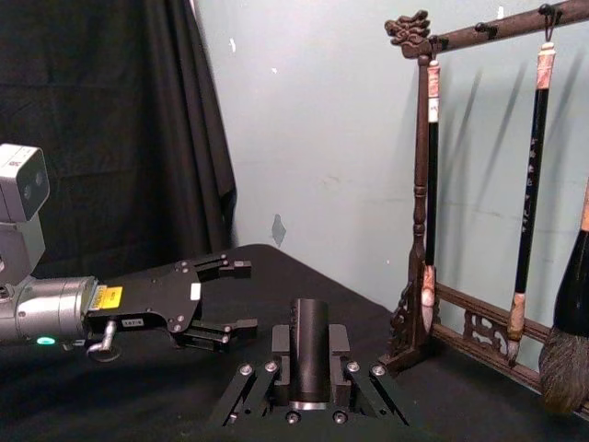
Relative to the camera, the marker at (308, 343) sits at a depth of 144 mm.
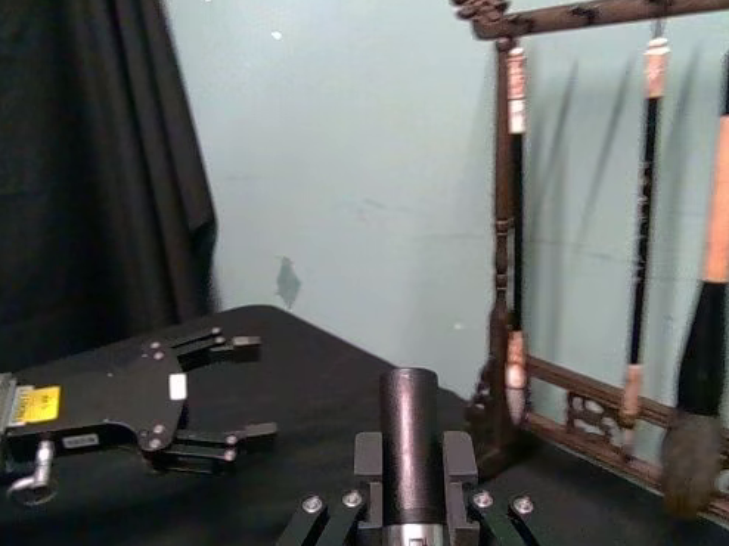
Relative to the camera, the point at (375, 157) sits at a depth of 608 mm.
